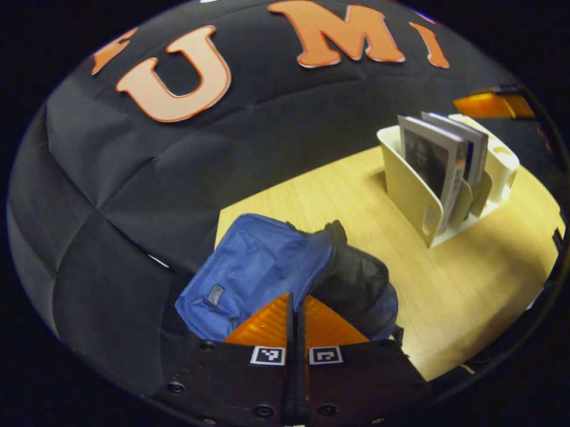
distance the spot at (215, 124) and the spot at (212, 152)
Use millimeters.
~110mm
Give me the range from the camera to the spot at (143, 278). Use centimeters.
~48.7cm
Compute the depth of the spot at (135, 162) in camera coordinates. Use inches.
~18.0in
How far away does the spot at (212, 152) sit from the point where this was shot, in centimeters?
~55.2cm
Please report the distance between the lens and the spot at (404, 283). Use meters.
~0.319m
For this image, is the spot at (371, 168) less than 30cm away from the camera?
no
